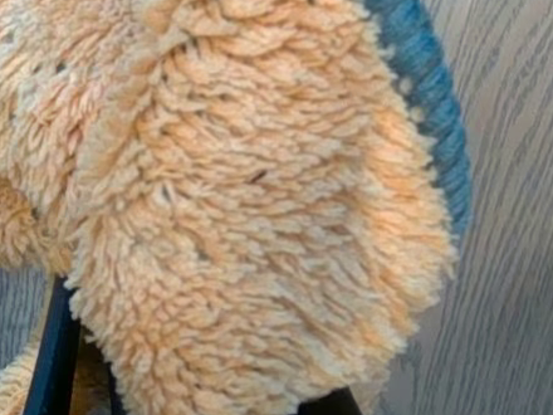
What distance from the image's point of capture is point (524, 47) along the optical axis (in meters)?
0.43

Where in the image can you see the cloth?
(174, 101)

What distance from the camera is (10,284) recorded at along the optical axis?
432 millimetres

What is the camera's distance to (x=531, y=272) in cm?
47.0

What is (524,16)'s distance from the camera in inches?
16.61

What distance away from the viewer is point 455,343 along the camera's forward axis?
47.8 cm

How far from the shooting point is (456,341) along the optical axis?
18.80 inches
